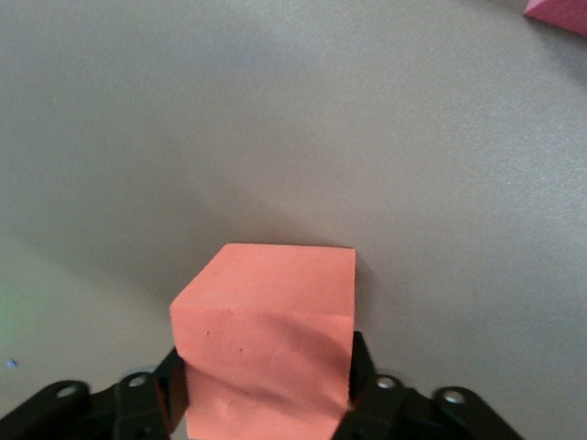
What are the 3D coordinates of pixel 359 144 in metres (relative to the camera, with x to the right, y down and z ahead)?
(0.027, -0.033, 0.150)

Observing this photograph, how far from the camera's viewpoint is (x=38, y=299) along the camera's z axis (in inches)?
8.27

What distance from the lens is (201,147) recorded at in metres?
0.163

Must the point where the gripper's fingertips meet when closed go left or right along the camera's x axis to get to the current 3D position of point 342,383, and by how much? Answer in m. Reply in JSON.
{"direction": "right", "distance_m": 0.026}

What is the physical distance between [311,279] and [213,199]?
0.217 ft

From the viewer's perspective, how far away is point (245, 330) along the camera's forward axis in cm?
11.7

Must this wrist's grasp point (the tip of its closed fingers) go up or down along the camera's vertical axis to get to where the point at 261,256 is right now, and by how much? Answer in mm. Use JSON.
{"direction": "up", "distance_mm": 48}

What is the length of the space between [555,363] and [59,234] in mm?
257

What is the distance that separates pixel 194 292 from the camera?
124mm

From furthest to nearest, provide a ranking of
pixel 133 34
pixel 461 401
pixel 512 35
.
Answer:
pixel 133 34 → pixel 512 35 → pixel 461 401

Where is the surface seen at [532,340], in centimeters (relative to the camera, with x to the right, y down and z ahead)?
(10.7, 5.3, 15.9)

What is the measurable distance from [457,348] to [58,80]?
22.9cm

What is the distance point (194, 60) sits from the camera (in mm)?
153

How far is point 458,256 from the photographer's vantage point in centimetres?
15.5

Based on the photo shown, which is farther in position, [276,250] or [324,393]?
[276,250]

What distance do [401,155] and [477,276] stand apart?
0.209ft

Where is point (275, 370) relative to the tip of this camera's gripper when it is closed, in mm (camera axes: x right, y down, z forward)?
(3, -13, -44)

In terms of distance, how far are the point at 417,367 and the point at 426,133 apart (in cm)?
11.2

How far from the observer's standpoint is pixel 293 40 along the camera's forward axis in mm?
143

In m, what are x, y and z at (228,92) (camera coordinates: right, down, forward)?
(-0.029, -0.057, 0.154)

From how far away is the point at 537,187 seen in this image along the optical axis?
0.141 metres

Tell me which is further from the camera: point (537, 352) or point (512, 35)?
point (537, 352)

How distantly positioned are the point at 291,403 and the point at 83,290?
14.5 cm

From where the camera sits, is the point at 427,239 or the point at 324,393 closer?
the point at 324,393

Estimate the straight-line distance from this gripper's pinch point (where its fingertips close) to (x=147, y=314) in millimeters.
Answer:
81

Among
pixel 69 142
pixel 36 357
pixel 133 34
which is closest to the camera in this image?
pixel 133 34

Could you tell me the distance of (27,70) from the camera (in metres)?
0.169
